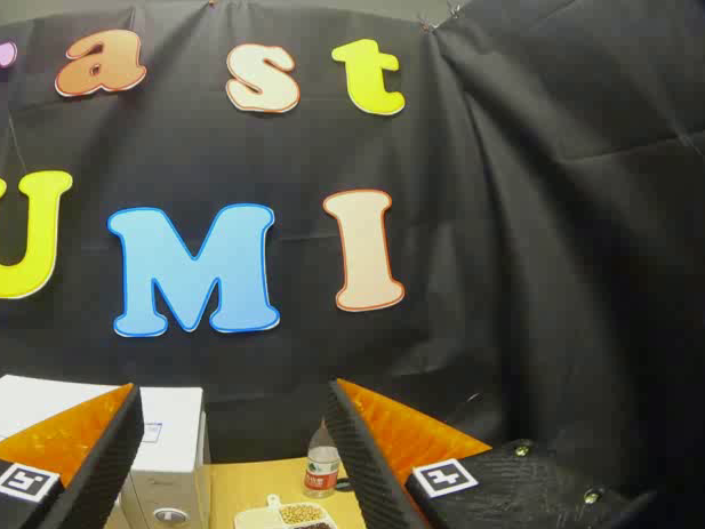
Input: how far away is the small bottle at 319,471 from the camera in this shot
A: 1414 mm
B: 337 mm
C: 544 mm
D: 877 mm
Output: C
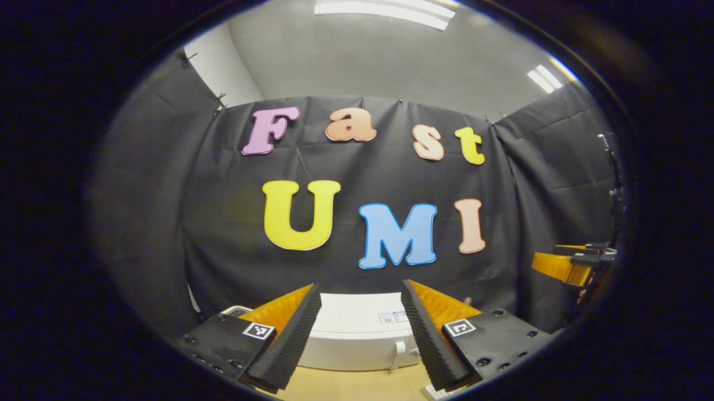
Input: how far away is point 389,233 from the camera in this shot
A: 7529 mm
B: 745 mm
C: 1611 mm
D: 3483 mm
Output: B
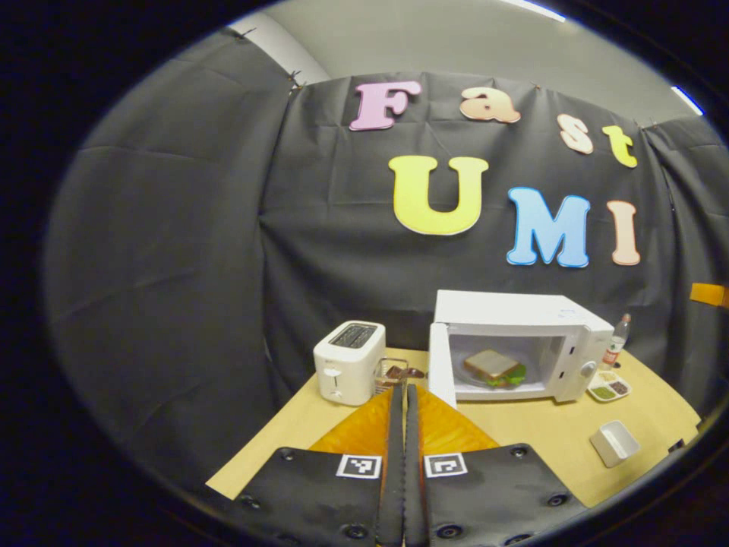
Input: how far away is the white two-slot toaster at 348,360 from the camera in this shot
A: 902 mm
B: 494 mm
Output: B
